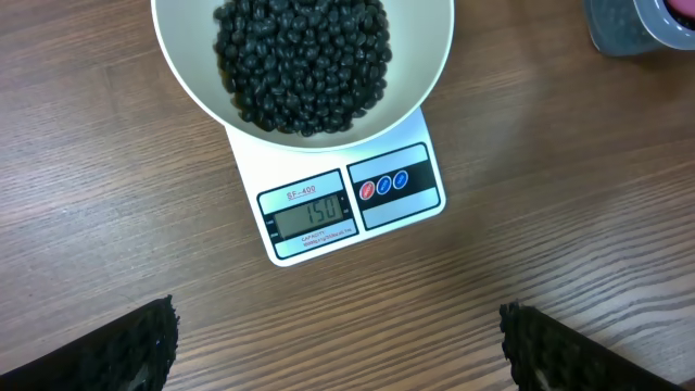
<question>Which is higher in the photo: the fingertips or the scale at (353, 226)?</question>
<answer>In the photo, the scale at (353, 226) appears higher than the fingertips.</answer>
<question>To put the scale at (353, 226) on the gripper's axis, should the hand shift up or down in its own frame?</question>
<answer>Go down.</answer>
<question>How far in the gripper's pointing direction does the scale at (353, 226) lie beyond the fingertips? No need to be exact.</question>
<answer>Still 17 centimeters.</answer>
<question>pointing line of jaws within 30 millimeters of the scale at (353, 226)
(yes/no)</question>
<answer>no</answer>
